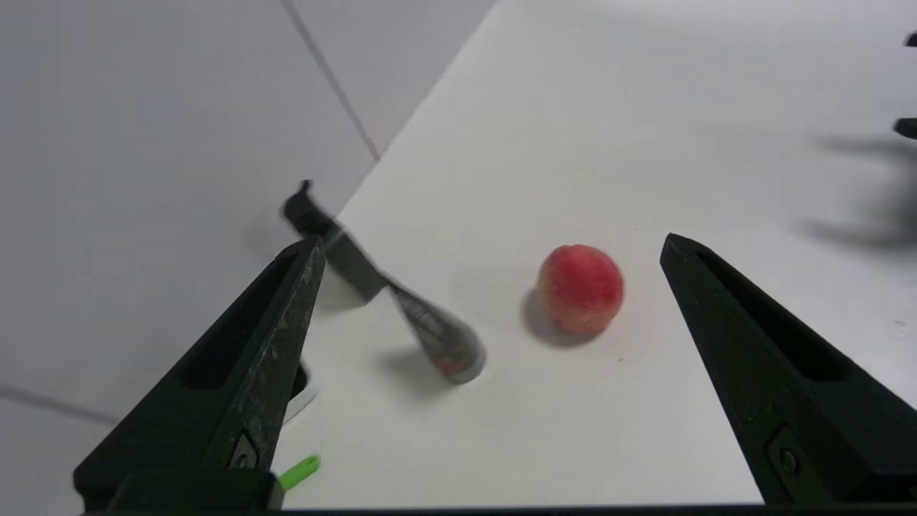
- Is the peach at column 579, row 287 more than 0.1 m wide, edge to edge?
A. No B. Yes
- A.
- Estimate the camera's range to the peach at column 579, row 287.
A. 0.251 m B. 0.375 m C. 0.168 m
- B.
